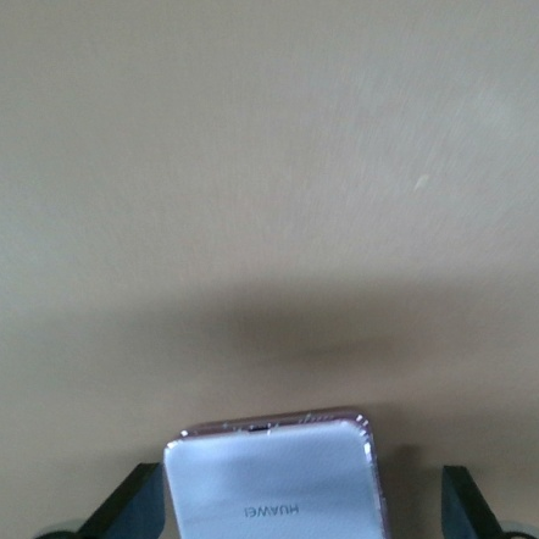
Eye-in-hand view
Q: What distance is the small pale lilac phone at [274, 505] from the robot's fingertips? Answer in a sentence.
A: The distance separating the small pale lilac phone at [274, 505] from the fingertips is 1.4 cm.
